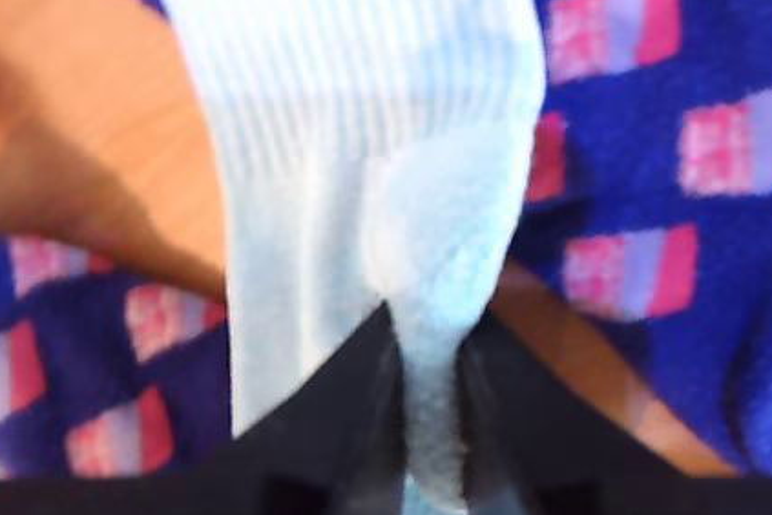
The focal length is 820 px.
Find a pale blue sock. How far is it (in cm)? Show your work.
Location: (338, 39)
Edges: (212, 136), (545, 79)
Apparent size = √((545 − 212)² + (136 − 79)²) = 338 px
Actual size ≈ 6.0 cm
Depth = focal length × actual size / apparent size = 820 × 6.0 / 338 = 14.6 cm
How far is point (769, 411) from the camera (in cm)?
13.3
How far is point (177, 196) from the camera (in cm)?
17.8
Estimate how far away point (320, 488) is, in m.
0.075
